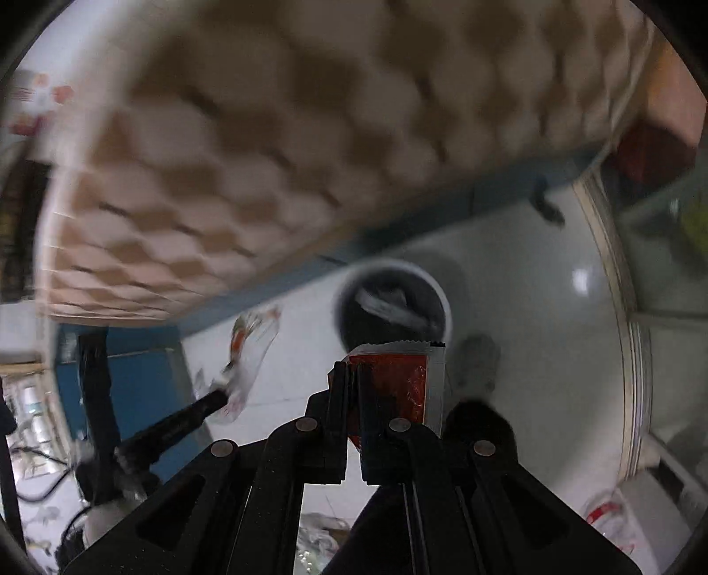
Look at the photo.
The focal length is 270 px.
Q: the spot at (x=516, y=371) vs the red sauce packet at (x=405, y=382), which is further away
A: spot at (x=516, y=371)
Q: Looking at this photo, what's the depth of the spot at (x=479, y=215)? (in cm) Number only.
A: 59.3
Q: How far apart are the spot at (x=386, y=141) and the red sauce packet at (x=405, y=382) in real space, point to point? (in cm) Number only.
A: 16.1
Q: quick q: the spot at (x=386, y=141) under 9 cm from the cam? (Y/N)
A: N
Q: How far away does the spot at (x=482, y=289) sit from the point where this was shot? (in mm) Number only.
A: 654
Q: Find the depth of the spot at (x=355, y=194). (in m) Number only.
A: 0.234
